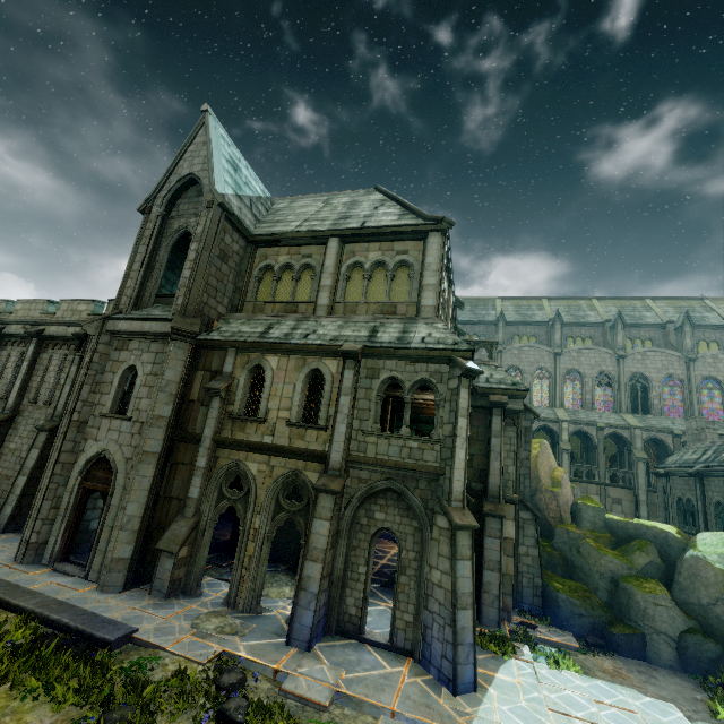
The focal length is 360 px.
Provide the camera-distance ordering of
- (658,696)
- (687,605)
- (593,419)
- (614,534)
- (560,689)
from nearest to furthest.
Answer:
(560,689), (658,696), (687,605), (614,534), (593,419)

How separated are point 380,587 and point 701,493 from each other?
18632 mm

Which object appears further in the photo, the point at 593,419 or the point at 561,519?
the point at 593,419

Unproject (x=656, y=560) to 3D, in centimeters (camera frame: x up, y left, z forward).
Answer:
(-737, -1094, 1344)

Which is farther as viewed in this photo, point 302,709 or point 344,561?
point 344,561

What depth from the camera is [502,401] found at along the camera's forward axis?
574 inches

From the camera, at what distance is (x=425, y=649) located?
9242 mm

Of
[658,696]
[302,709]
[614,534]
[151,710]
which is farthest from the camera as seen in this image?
[614,534]

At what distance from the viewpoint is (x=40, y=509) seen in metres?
12.5

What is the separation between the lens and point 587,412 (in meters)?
37.2

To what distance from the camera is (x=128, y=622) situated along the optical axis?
9.36m

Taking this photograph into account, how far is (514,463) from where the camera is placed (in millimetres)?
14508

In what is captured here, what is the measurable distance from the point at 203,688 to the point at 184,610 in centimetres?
385

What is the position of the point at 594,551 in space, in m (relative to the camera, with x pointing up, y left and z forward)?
(-7.51, -9.21, 14.34)

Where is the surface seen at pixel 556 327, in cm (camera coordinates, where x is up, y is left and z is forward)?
(392, -2202, 4109)

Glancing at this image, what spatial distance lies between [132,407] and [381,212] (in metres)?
13.2

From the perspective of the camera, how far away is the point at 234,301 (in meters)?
16.0

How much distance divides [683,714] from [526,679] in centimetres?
390

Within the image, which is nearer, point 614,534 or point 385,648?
point 385,648

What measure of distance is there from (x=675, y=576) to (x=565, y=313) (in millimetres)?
39116

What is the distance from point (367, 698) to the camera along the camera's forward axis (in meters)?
7.71

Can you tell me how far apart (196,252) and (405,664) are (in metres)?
15.1

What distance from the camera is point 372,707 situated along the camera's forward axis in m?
7.56
